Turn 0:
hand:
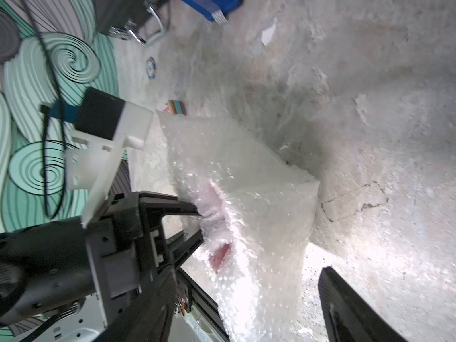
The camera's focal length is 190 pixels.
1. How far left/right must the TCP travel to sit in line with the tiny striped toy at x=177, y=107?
left: 11.8 cm
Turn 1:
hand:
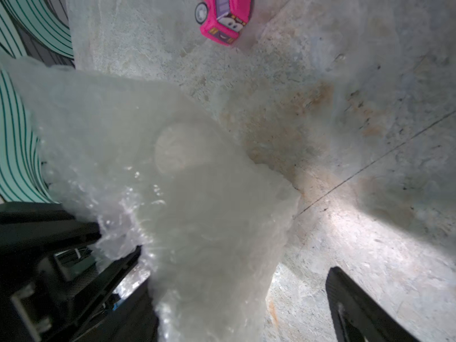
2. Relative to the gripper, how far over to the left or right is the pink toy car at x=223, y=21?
left: 1.4 cm
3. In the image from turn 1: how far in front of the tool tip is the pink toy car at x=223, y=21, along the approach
8.4 cm
